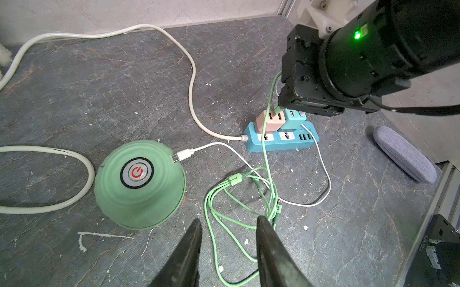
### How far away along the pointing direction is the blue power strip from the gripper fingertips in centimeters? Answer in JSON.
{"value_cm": 23.2}

